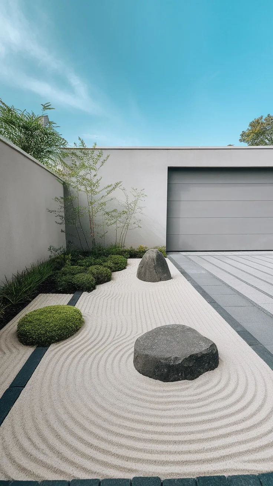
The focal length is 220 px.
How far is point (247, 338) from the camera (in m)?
2.264
